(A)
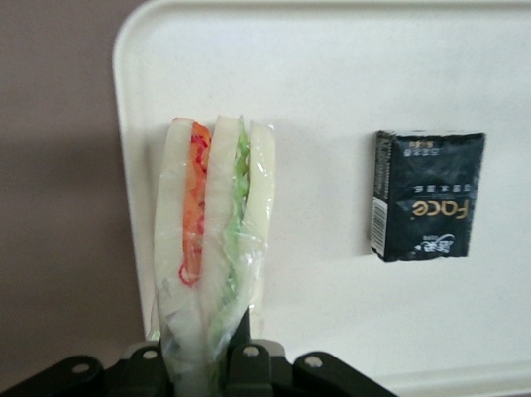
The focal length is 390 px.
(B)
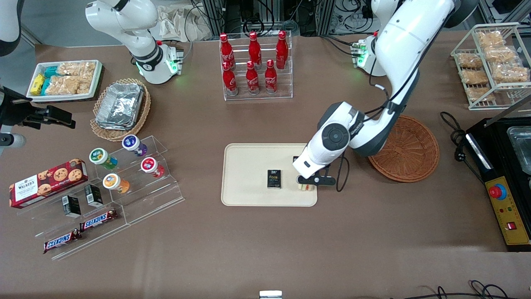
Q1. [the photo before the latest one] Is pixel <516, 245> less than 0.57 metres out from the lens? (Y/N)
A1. Y

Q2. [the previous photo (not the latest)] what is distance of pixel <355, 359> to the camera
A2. approx. 0.27 metres

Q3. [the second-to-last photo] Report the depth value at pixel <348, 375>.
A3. approx. 0.11 metres

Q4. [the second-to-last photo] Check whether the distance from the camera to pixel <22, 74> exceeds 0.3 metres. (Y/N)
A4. N

